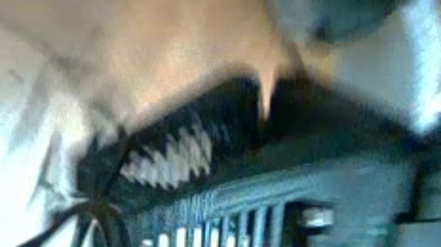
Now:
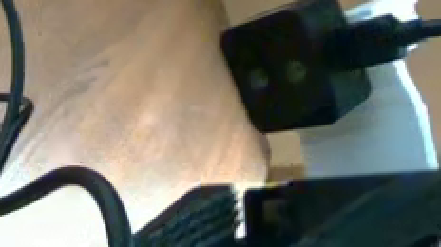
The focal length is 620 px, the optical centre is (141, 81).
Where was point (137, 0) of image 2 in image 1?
out of view
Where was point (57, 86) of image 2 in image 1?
[76, 31]
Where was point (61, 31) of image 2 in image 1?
out of view
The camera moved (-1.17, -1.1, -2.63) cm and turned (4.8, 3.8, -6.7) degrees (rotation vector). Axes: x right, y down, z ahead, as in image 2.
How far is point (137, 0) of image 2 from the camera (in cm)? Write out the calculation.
Match in image 1: out of view, so can't triangulate
Estimated depth ≈ 68.5 cm
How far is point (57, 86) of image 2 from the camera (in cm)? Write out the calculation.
Match in image 1: (76, 31)
Lens distortion: small
Corrected for the turn = (76, 31) rotated by (-4.8, -3.8, 6.7) degrees = (38, 73)
Parallax in x = 38 - 57 = -19 px
Pixels from centre = 38 - 141 = -103 px
Depth = (focal length × move right - pixels from centre × move ahead) / parallax = (620 × (-1.17) - (-103) × (-2.63)) / (-19) = (-725.4 - 270.89) / (-19) = -996.29 / (-19) = 52.4 cm
